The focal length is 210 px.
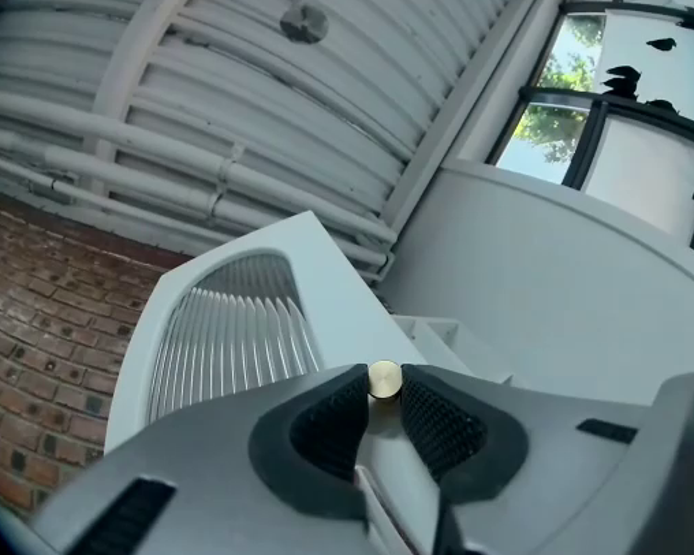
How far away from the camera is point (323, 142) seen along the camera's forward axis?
1.124 meters

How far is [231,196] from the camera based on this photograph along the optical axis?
2.908 feet

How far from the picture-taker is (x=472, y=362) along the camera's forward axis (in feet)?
2.315

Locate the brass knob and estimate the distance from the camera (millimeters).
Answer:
(385, 380), 107 millimeters

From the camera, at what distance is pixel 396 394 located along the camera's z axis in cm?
10.5

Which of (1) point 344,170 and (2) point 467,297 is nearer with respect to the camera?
(2) point 467,297

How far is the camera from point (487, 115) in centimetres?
100.1

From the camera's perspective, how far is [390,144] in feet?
4.095

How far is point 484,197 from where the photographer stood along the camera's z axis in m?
0.945

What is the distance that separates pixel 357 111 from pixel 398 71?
42.6 cm

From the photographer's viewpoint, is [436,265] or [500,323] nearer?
[500,323]

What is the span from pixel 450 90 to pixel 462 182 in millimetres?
851

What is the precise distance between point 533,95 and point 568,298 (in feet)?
5.454

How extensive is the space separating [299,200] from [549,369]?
128.1 centimetres

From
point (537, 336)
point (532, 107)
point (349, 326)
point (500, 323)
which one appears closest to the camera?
point (349, 326)

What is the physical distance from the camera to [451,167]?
1164mm

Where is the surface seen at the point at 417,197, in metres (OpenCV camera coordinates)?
(0.494, -0.576, 1.349)

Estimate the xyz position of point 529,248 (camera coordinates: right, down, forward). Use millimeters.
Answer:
(819, -124, 708)
